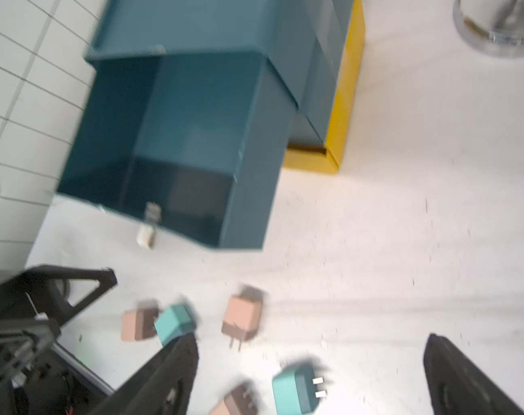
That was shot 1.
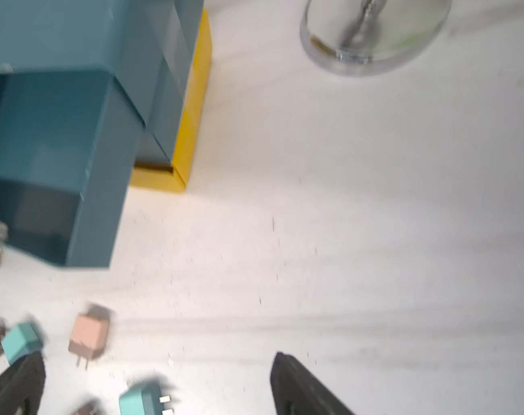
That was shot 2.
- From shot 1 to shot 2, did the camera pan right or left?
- Right
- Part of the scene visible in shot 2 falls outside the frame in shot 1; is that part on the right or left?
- Right
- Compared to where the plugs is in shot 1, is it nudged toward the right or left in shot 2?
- Left
